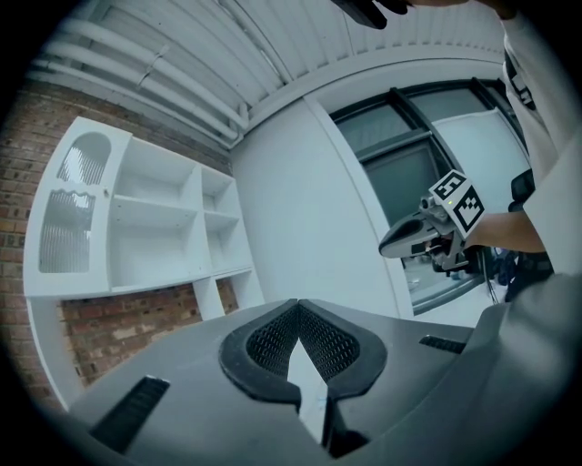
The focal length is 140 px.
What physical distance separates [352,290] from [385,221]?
0.53m

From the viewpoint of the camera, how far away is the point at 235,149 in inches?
56.91

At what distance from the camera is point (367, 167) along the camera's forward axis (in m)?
1.19

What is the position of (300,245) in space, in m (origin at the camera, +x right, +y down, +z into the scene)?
(0.033, 0.098, 1.063)

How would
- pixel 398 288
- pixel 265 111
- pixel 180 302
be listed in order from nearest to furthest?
1. pixel 180 302
2. pixel 398 288
3. pixel 265 111

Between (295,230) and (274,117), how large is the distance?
1267mm

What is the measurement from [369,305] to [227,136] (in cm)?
190.0

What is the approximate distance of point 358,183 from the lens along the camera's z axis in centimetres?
89.7

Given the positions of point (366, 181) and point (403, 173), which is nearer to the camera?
point (366, 181)

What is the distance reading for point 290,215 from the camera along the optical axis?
43.58 inches

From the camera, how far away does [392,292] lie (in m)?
0.78

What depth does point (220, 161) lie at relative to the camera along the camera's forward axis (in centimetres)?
129.6

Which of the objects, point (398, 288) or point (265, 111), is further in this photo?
point (265, 111)

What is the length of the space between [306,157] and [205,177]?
2.622 ft

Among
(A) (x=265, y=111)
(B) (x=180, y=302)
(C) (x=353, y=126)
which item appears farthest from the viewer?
(C) (x=353, y=126)

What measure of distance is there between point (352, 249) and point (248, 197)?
1.05 metres

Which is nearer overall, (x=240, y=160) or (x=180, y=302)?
(x=180, y=302)

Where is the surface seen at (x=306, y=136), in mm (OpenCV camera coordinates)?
(94, -858, 1074)

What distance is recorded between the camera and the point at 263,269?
120.0 centimetres

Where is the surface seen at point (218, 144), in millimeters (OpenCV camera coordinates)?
(-881, -1005, 1285)

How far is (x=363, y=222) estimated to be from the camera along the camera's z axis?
2.904ft

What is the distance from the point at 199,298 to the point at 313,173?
1144 mm

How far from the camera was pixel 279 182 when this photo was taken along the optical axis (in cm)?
116.3
